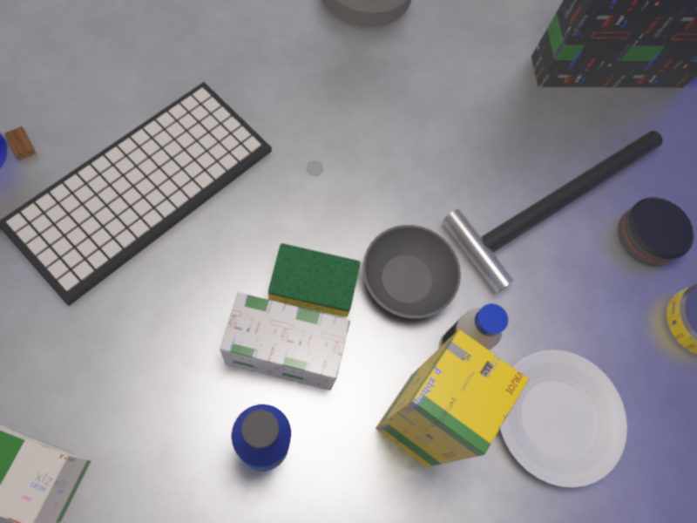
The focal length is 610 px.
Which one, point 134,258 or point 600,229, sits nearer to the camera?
point 134,258

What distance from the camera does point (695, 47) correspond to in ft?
2.64

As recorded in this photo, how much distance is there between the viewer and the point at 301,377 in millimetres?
646

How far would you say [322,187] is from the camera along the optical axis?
767mm

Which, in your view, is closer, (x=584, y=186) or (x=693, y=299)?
(x=693, y=299)

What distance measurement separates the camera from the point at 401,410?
530 millimetres

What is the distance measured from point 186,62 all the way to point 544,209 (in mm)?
504

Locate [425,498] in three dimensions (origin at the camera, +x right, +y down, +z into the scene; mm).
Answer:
(82, 250, 647)

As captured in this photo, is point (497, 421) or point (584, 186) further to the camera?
point (584, 186)

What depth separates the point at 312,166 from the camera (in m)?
0.77

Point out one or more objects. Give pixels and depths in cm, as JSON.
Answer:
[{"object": "block", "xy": [20, 143], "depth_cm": 73.0}, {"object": "plate", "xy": [565, 420], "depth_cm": 68.9}, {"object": "keyboard", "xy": [133, 192], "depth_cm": 71.9}, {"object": "coin", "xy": [314, 167], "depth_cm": 77.4}]

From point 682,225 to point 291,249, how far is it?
487mm

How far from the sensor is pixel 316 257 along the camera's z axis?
2.295ft

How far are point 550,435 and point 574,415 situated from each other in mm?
39

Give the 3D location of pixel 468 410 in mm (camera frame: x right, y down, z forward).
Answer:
(95, 118, 484)

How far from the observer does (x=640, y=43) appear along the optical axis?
2.586 feet

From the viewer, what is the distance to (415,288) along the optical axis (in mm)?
727

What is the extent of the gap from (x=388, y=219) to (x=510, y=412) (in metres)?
0.27
